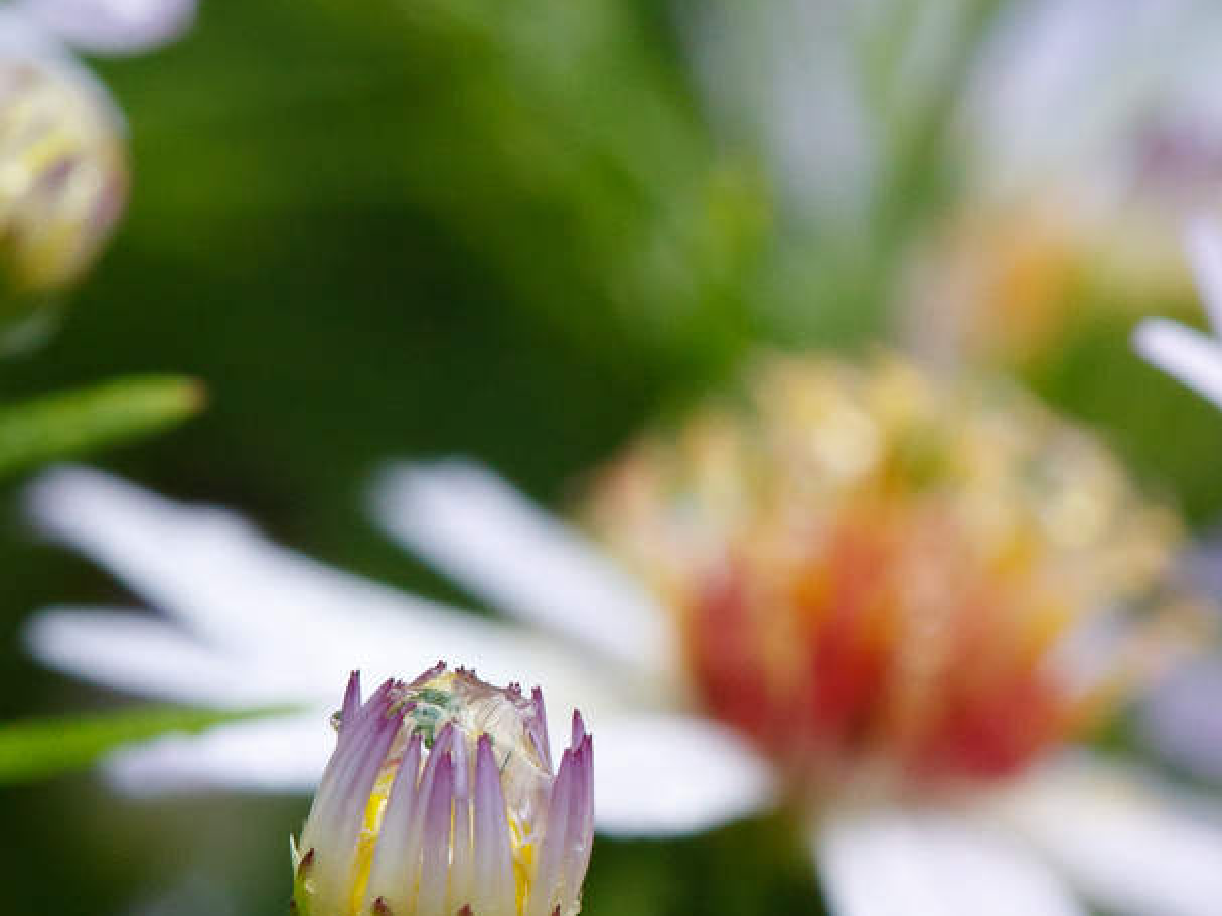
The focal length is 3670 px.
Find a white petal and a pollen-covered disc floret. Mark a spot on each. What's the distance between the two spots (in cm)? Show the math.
White petal: at (262, 611), depth ~ 5.8 cm
Pollen-covered disc floret: at (896, 570), depth ~ 6.7 cm
Offset in the image plane ~ 1.1 cm
Depth offset = 6.7 - 5.8 = 0.9 cm
Total distance = sqrt(offset in the image plane**2 + depth offset**2) = sqrt(1.1**2 + 0.9**2) = 1.4 cm
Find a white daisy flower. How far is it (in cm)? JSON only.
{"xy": [812, 695], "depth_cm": 6.4}
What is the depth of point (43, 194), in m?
0.05
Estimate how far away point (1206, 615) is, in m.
0.07
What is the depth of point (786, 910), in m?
0.06
